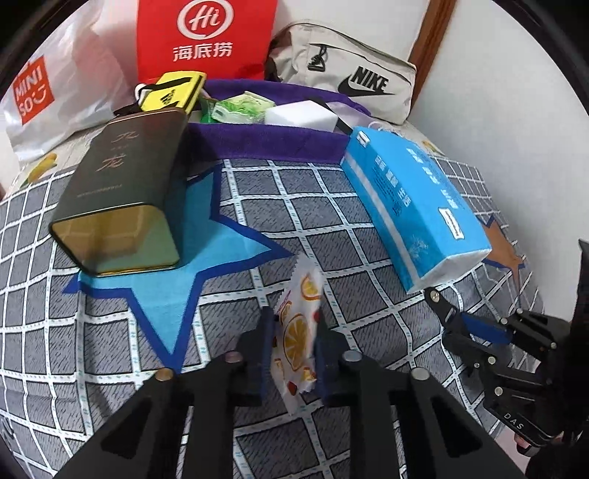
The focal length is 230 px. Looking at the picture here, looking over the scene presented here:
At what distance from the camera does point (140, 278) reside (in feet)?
0.411

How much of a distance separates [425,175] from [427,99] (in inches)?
24.29

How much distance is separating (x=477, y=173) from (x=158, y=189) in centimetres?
57.6

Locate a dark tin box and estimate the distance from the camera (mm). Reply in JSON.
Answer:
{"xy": [122, 192], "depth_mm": 85}

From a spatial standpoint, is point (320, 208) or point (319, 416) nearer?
point (319, 416)

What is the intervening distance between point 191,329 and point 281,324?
5.3cm

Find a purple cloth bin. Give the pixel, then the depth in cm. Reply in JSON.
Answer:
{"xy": [265, 136], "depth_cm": 19.0}

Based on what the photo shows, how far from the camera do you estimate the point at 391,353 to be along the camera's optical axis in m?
0.130

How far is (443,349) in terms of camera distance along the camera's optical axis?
0.140m

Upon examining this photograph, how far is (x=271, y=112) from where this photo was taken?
0.217 m

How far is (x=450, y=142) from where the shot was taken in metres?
0.477

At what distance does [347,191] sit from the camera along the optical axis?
0.215m

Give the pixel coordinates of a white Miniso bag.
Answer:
(48, 96)

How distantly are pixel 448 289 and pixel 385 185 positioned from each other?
4.40 inches

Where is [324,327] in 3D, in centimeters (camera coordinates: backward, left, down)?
(-9.7, -1.5, 3.2)

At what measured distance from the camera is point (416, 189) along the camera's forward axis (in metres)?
0.147

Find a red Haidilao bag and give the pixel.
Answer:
(206,37)

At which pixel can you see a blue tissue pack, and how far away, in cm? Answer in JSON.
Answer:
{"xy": [412, 210], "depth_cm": 14.2}

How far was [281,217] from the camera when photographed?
176mm

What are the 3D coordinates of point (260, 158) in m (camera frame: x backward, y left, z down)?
(-0.210, 0.030, -0.097)

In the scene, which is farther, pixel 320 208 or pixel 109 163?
pixel 320 208

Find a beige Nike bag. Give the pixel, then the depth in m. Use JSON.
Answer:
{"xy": [346, 70], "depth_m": 0.305}

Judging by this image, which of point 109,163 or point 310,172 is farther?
point 310,172
